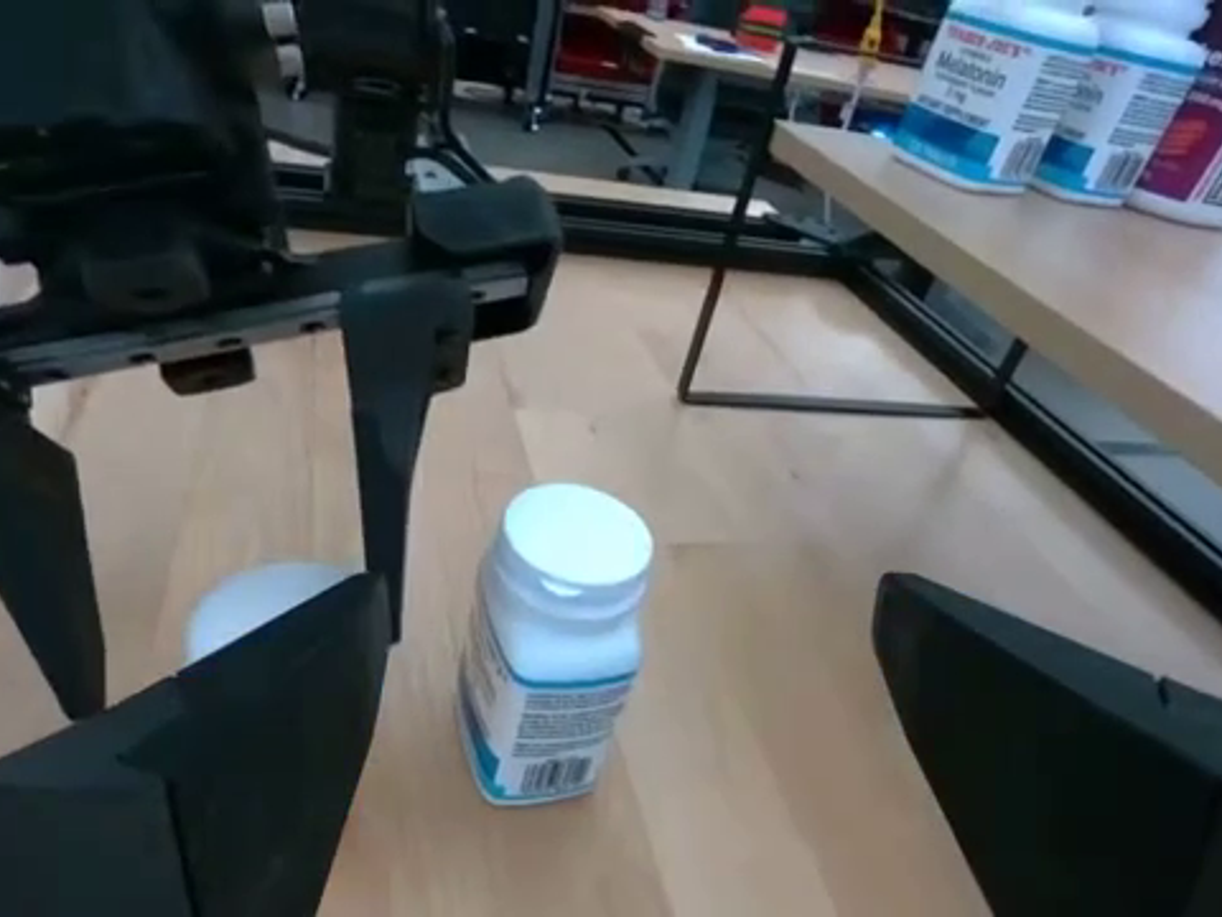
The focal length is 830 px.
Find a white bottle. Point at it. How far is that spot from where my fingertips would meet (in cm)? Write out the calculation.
Where the fingertips would meet: pixel (630, 600), depth ≈ 10.9 cm
White bottle: pixel (561, 640), depth ≈ 20.0 cm
Ahead = object depth - fingertip depth = 20.0 - 10.9 = 9.1 cm
Right of the fingertips ≈ -0.8 cm
Down from the fingertips ≈ 2.5 cm
Straight-line distance = √(ahead² + right² + down²) = √(9.1² + (-0.8)² + 2.5²) = 9.5 cm
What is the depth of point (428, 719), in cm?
24.9
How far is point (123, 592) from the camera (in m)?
0.266
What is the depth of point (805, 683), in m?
0.289
